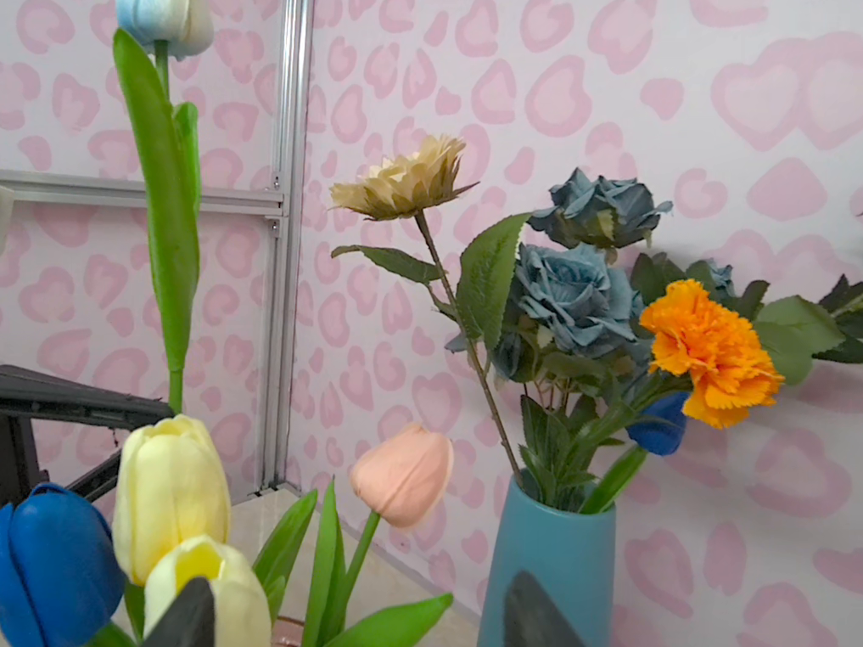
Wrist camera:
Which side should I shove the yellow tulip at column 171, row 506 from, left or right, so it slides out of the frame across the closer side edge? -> right
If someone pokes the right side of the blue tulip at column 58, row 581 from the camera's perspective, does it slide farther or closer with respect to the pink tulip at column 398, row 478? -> farther
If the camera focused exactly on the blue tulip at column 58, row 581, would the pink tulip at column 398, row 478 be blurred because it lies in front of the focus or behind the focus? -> behind the focus
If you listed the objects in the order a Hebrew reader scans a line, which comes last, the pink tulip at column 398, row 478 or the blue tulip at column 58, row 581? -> the blue tulip
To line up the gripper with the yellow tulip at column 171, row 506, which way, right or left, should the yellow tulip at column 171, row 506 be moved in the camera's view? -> right
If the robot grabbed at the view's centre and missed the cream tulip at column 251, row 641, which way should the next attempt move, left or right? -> left
